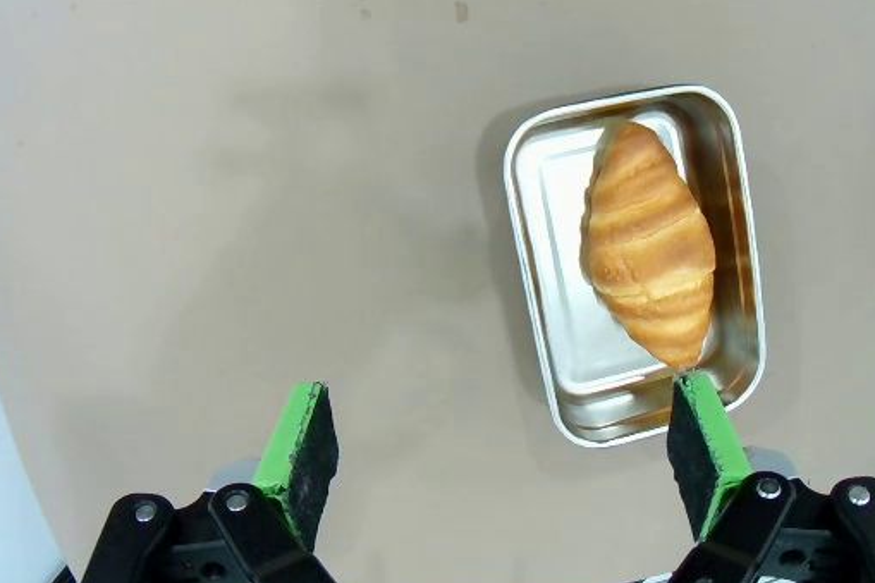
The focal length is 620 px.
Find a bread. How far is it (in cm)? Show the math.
Pixel: (650, 246)
Endpoints: (644, 346), (657, 136)
Span in the image = √((657 − 644)² + (346 − 136)²) = 210 px
Real span ≈ 11.7 cm
Depth = focal length × real span / span in the image = 620 × 11.7 / 210 = 34.5 cm
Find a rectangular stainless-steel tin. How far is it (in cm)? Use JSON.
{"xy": [609, 392], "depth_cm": 37.7}
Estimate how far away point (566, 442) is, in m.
0.381
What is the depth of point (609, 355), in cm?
37.3
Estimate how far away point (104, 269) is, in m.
0.345
